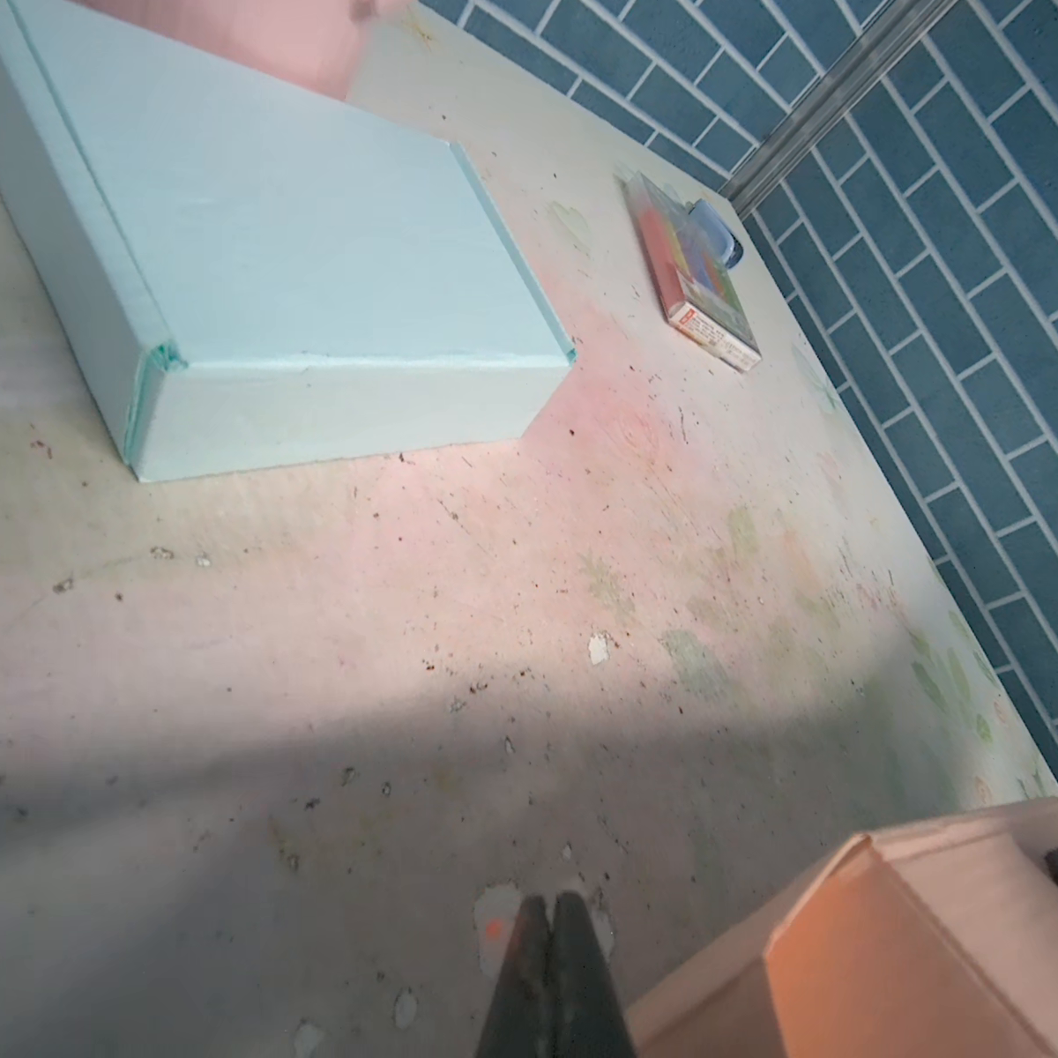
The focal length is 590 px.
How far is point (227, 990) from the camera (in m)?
0.12
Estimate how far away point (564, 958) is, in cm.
7.8
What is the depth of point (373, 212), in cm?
19.2
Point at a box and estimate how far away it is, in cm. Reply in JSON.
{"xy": [291, 284], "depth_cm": 15.7}
